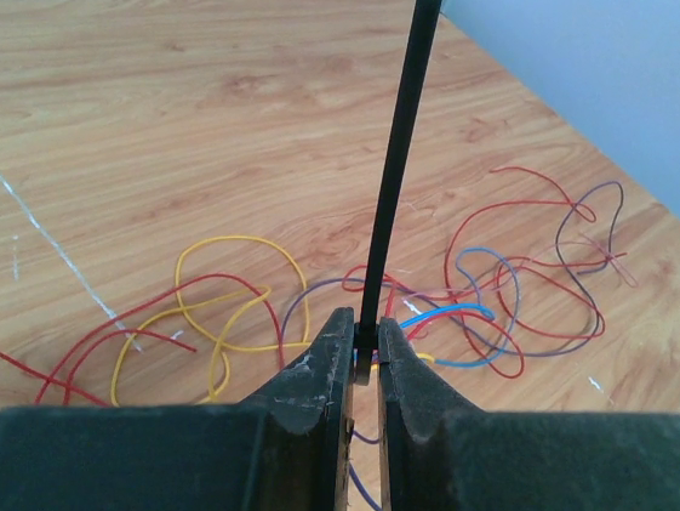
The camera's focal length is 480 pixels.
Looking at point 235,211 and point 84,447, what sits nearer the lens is point 84,447.
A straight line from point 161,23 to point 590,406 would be 19.2in long.
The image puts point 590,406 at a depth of 12.5in.
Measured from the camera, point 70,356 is 9.8in away.
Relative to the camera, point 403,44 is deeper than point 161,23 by 4.6in.
